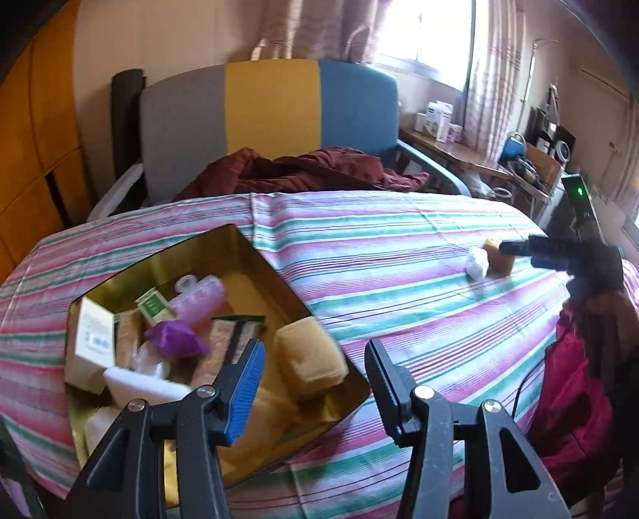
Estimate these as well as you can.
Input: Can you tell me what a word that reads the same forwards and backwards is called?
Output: A word that reads the same forwards and backwards is called a palindrome.
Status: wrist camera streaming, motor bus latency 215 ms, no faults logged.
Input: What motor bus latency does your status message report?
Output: The reported motor bus latency is 215 ms.
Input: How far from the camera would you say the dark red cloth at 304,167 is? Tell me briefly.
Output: Close to 586 millimetres.
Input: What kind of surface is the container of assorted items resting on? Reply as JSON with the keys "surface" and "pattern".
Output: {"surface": "cloth-covered table", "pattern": "multicoloured stripes"}
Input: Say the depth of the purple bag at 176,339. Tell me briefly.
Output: Approximately 203 millimetres.
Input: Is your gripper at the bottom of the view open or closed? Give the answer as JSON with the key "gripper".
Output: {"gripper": "open"}
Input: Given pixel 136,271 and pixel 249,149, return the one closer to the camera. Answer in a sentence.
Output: Pixel 136,271 is closest.
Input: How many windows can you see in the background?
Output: I can see one bright window in the background.
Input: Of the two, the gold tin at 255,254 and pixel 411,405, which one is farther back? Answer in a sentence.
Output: The gold tin at 255,254, it's more distant.
